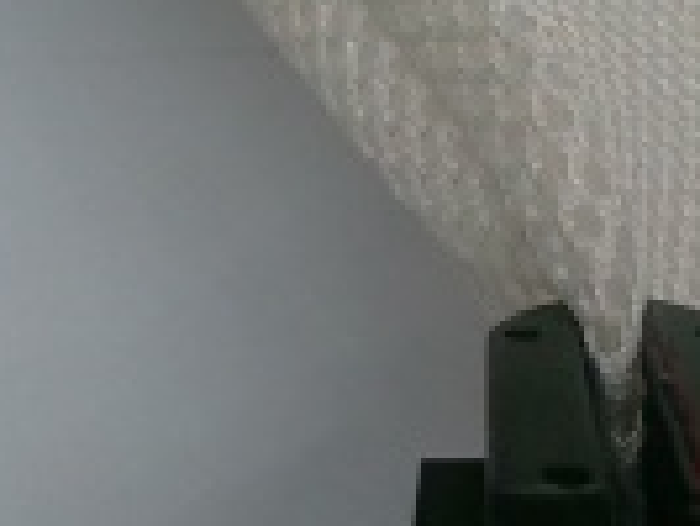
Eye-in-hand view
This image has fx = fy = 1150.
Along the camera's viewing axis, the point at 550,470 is 8.0 cm out.
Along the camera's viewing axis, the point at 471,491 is 8.8 cm out.
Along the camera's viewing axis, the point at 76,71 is 20.4 cm out.
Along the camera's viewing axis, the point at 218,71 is 20.3 cm out.
